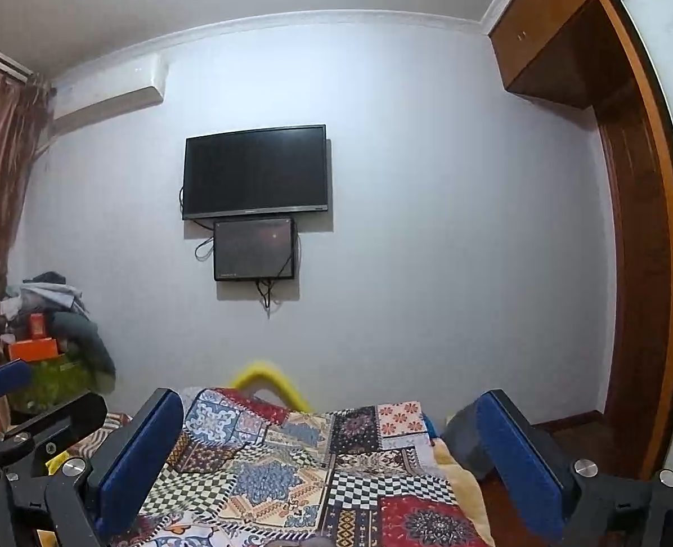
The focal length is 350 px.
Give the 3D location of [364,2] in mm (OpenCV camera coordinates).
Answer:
(178, -1622, 1603)

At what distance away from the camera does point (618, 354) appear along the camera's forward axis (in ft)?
5.023

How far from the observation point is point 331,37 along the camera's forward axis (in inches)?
66.71

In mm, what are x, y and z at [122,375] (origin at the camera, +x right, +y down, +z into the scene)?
(-1219, 567, 1651)

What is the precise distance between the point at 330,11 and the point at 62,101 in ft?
5.972

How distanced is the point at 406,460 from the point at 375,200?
1.229 meters

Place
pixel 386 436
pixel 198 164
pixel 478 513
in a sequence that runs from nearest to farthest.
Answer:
pixel 478 513, pixel 386 436, pixel 198 164

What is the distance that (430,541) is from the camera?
370 mm

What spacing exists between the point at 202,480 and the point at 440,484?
479 millimetres

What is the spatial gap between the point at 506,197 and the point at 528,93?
28.88 inches

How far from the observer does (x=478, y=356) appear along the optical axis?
167.3 cm

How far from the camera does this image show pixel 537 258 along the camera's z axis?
1.680 meters

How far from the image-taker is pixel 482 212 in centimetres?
168.0

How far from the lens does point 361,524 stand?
16.88 inches

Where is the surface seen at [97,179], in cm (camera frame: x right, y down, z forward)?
(-142.5, -58.9, 167.1)

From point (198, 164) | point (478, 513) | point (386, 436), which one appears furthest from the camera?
point (198, 164)

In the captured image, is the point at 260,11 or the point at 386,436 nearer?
the point at 386,436

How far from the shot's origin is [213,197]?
160.5 cm

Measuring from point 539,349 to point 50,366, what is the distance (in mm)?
2598

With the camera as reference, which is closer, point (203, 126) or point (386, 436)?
point (386, 436)

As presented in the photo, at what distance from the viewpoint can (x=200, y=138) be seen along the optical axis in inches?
63.37

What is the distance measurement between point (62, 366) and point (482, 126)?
8.482 feet
